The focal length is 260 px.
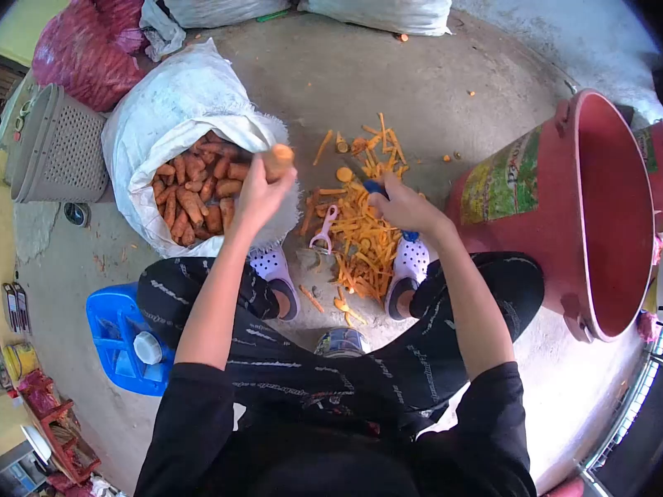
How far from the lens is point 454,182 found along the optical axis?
0.706 meters

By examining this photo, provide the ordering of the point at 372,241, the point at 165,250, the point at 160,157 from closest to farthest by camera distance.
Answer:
the point at 160,157 → the point at 165,250 → the point at 372,241

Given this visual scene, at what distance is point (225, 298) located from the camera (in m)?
0.301

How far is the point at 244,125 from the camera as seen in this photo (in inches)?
21.51

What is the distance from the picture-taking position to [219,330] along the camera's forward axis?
0.288m

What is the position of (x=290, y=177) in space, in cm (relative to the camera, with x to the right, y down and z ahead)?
(-6.1, -10.7, 37.2)

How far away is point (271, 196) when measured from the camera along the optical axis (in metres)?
0.359

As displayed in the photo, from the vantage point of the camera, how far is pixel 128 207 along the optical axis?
61.0 centimetres

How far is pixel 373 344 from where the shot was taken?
73.2 centimetres

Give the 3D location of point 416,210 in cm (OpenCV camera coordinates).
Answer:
(11.6, -5.1, 32.9)

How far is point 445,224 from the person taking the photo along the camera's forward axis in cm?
31.2

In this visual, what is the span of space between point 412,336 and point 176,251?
24.19 inches

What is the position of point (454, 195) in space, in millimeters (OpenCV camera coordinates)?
(372, -159, 696)

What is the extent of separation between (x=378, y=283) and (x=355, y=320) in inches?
5.16

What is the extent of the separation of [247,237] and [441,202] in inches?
23.75

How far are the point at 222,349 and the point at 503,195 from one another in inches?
20.81

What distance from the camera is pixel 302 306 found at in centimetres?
74.3

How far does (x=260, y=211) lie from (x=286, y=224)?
32.5 centimetres

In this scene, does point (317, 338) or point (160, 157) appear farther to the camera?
point (317, 338)

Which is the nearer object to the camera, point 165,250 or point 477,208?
point 477,208

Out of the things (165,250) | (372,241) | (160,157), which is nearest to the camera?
(160,157)

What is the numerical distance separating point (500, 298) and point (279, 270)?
53.8 centimetres
